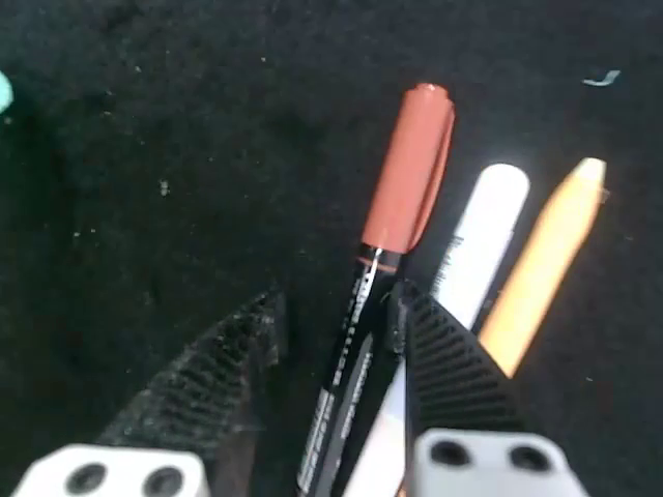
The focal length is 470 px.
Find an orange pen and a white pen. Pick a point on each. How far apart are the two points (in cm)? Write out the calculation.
Orange pen: at (544, 259), depth ≈ 12.5 cm
White pen: at (479, 233), depth ≈ 12.2 cm
Offset across the image ≈ 1.9 cm
Depth offset = 12.5 − 12.2 = 0.3 cm
Straight-line distance = √(offset across the image² + depth offset²) = √(1.9² + 0.3²) = 1.9 cm
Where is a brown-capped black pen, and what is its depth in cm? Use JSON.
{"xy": [399, 197], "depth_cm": 11.5}
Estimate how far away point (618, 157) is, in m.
0.13
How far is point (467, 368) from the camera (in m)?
0.10
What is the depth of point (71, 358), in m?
0.12
